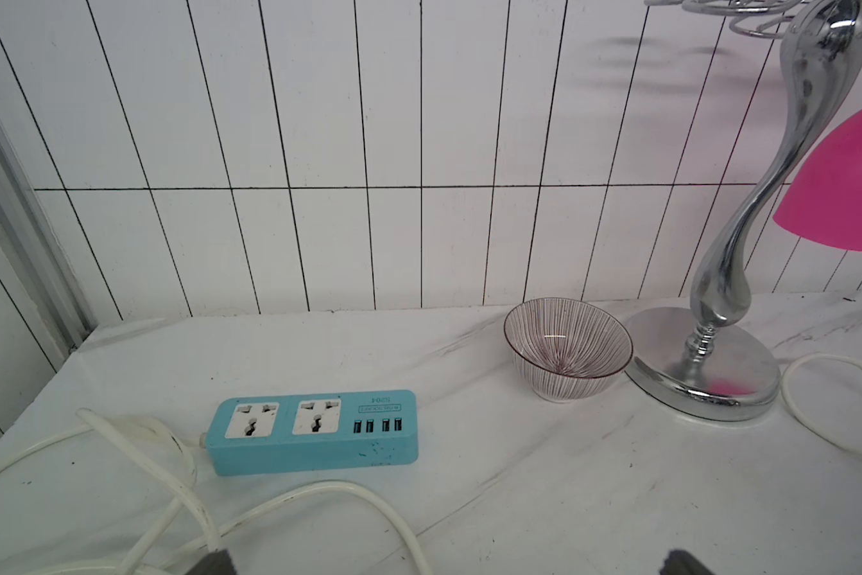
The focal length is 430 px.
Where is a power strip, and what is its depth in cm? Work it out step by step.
Position in the image: (271, 434)
Edges: (204, 438), (417, 425)
Apparent size = sqrt((417 - 204)**2 + (438 - 425)**2) = 213 px
Physical size ~ 15.5 cm
Depth = focal length * physical size / apparent size = 430 * 15.5 / 213 = 31.3 cm
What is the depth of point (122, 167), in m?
0.403
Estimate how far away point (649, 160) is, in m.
0.455
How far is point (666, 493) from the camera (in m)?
0.332
